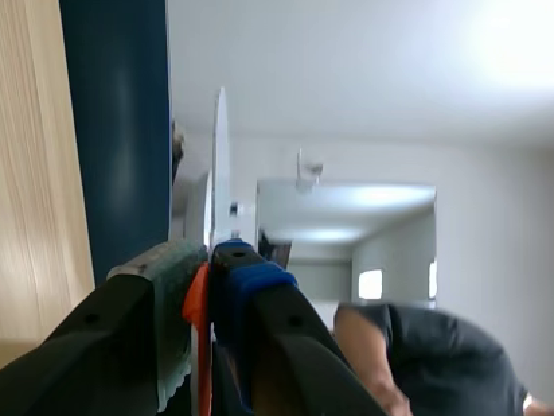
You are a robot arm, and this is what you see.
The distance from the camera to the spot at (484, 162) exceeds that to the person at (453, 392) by 1.78 m.
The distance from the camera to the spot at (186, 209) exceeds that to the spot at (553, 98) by 0.40 m.
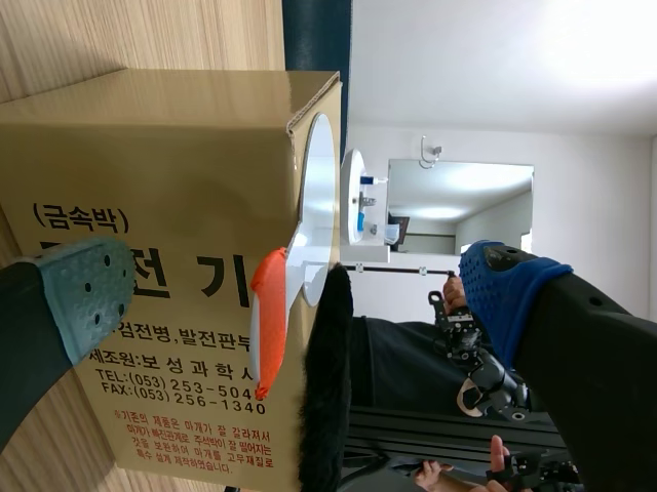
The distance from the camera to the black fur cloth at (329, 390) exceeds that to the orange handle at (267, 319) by 0.05 m.
